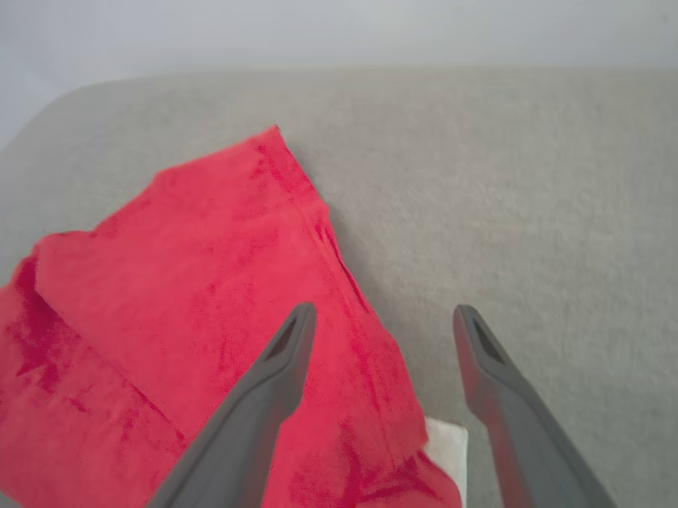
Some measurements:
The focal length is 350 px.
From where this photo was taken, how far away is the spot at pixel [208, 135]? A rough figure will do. 35 centimetres
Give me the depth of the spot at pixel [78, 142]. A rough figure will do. 45 centimetres
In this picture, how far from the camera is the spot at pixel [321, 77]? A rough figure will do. 36 centimetres
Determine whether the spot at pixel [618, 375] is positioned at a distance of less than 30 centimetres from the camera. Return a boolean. true
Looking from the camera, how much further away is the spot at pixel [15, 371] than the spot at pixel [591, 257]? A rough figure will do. 7 centimetres
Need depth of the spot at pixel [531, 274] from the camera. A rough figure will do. 19 centimetres
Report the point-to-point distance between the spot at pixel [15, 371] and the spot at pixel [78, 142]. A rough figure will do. 30 centimetres
